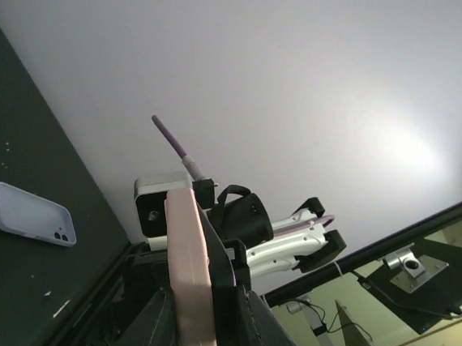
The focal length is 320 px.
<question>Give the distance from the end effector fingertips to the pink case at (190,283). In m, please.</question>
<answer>0.012m.</answer>
